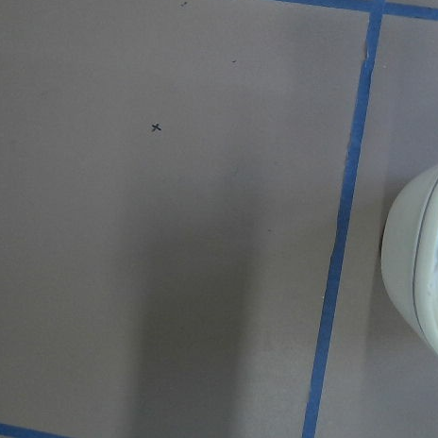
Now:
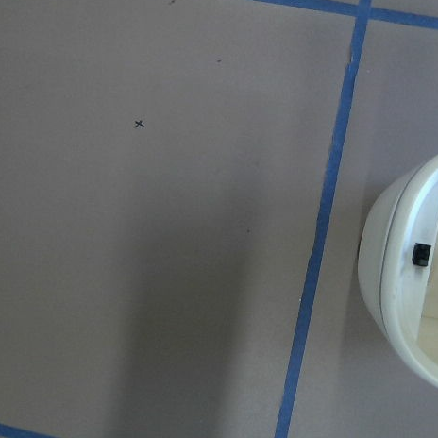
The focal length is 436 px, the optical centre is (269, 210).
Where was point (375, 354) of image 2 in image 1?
[399, 349]
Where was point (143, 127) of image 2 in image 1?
[158, 131]
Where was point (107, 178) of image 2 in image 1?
[126, 182]
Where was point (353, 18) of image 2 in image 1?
[367, 14]
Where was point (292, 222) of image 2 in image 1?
[312, 220]
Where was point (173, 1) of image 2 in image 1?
[186, 2]
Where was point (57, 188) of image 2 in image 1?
[76, 193]
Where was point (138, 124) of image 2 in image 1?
[154, 127]
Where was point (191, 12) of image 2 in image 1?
[204, 13]
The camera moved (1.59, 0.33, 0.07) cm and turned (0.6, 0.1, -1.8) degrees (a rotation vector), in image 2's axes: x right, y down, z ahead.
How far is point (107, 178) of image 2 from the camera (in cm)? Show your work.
Same point in image 1: (126, 182)
Lens distortion: small
With the camera's turn undone = (126, 182) rotated by (-0.6, -0.1, 1.8) degrees = (126, 182)
Shift in x = 126 - 107 = 19 px
Pixels from centre = 126 - 269 = -143 px
Depth = (focal length * move right - pixels from centre * move ahead) / shift = (436 * 1.59 - (-143) * 0.07) / 19 = (693.24 - (-10.01)) / 19 = 703.25 / 19 = 37.0 cm
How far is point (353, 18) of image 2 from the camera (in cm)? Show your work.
Same point in image 1: (367, 14)
Lens distortion: small
With the camera's turn undone = (367, 14) rotated by (-0.6, -0.1, 1.8) degrees = (372, 23)
Shift in x = 372 - 353 = 19 px
Pixels from centre = 372 - 269 = 103 px
Depth = (focal length * move right - pixels from centre * move ahead) / shift = (436 * 1.59 - 103 * 0.07) / 19 = (693.24 - 7.21) / 19 = 686.03 / 19 = 36.1 cm
